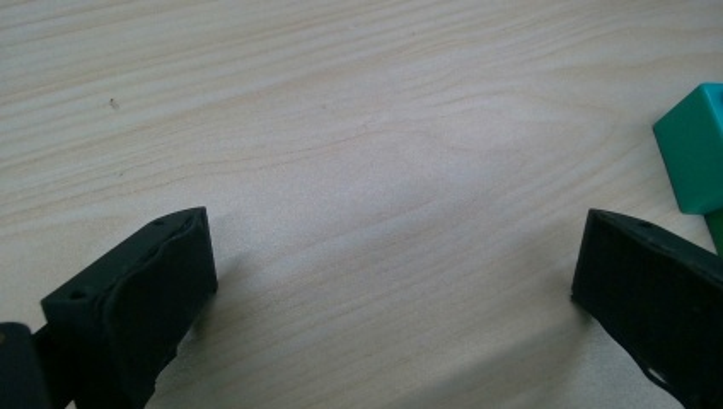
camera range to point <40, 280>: 9.7 cm
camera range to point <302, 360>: 8.8 cm
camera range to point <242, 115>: 12.1 cm
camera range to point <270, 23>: 14.1 cm
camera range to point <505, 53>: 13.3 cm
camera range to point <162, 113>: 12.2 cm
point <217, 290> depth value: 9.6 cm
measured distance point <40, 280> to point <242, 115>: 7.2 cm
